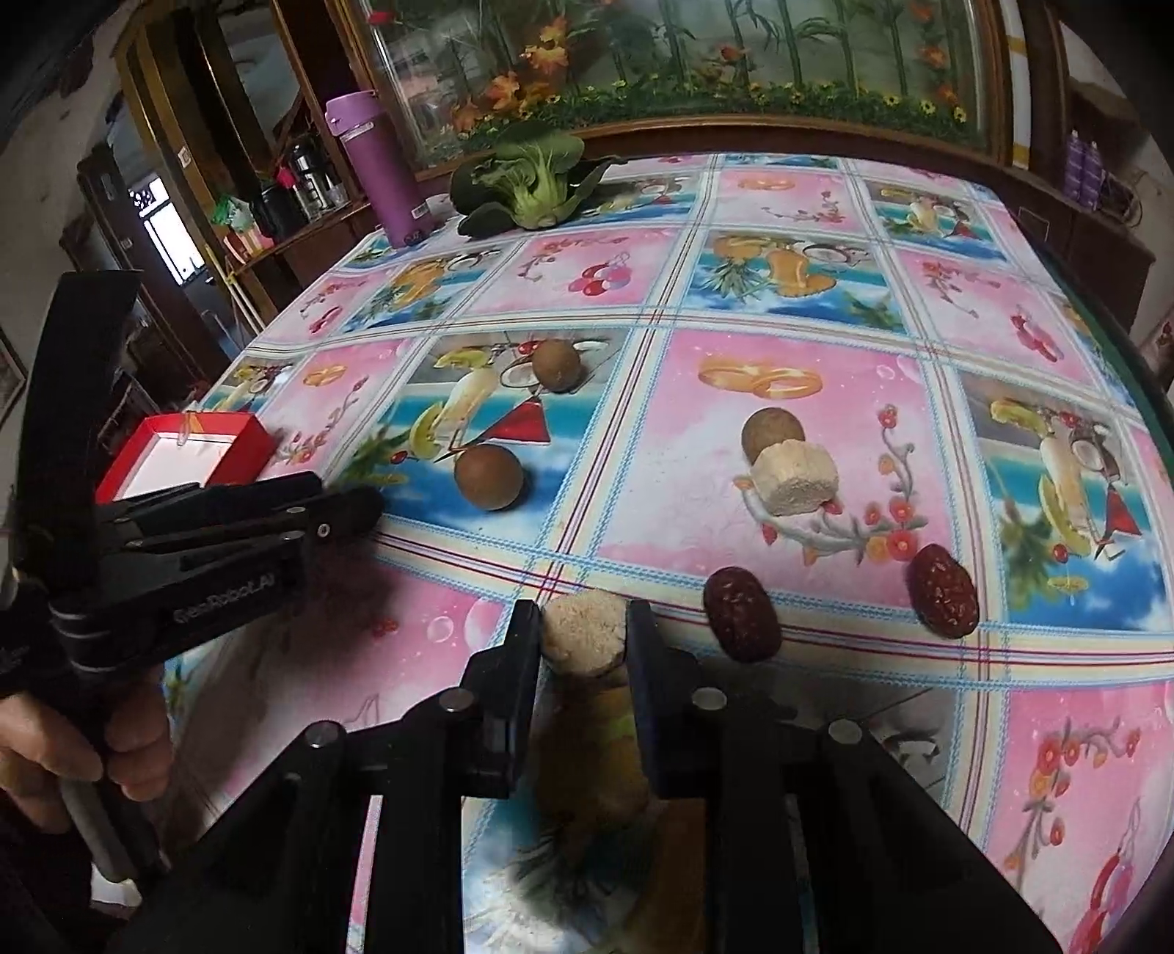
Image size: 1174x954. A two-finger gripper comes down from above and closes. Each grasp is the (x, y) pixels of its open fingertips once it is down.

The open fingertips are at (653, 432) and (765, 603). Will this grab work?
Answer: No

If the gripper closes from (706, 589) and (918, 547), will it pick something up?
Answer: No

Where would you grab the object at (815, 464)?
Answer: [[715, 478], [847, 459]]

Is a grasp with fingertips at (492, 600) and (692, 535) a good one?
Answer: No

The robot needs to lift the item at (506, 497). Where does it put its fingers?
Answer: [[420, 513], [582, 465]]

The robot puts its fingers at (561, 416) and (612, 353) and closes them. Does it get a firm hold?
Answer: No

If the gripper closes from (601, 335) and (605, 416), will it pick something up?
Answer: No

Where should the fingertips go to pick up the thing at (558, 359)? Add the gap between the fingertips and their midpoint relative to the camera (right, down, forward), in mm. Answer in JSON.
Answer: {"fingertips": [[501, 383], [627, 372]], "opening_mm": 60, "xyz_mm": [-9, -53, 198]}

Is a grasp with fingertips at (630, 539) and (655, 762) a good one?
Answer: No

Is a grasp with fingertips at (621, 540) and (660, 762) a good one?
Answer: No

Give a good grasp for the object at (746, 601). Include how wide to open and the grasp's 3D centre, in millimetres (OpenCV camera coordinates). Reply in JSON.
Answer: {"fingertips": [[670, 638], [804, 605]], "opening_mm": 40, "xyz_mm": [44, 35, 117]}

